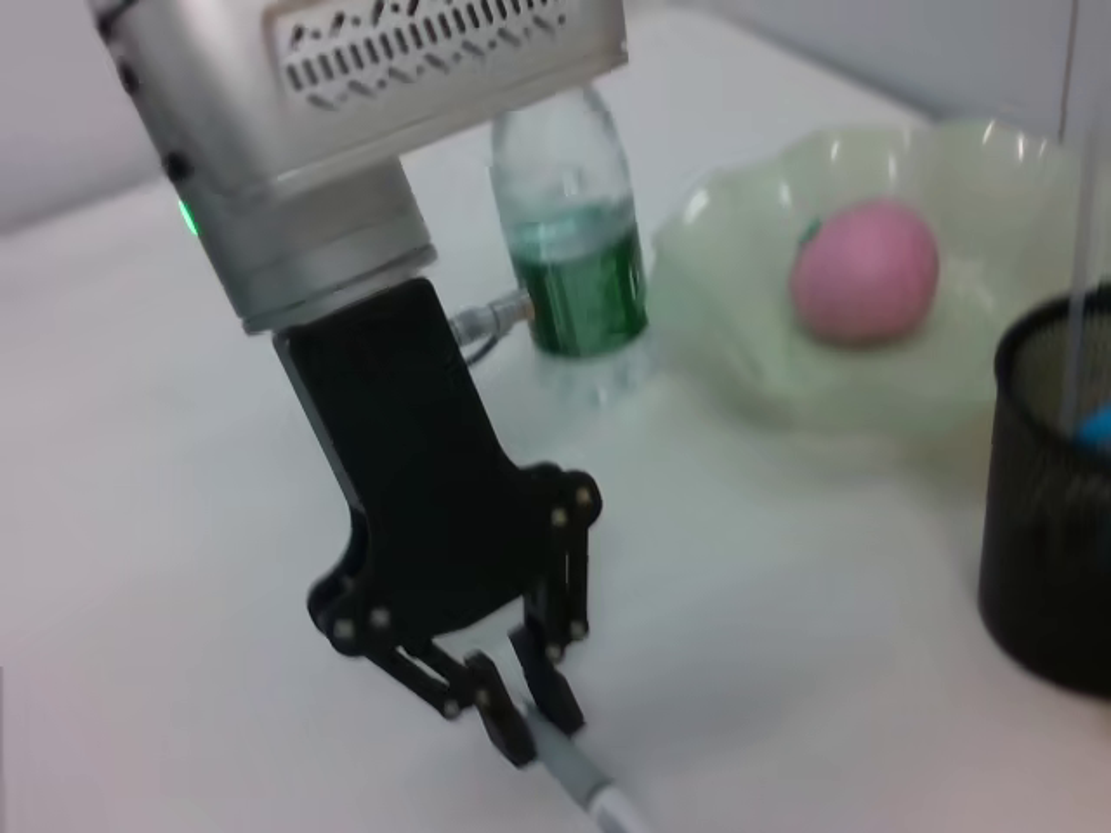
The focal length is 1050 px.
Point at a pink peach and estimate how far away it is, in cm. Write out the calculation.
Pixel: (863, 269)
Endpoints: (791, 286), (938, 261)
Size in pixels = √((938 − 791)² + (286 − 261)²) = 149 px
Real size ≈ 6.4 cm
Distance = focal length × real size / size in pixels = 1050 × 6.4 / 149 = 45.1 cm
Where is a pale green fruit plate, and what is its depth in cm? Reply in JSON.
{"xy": [868, 382], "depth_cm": 47.4}
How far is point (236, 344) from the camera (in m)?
0.61
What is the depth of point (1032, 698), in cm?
34.5
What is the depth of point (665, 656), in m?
0.38
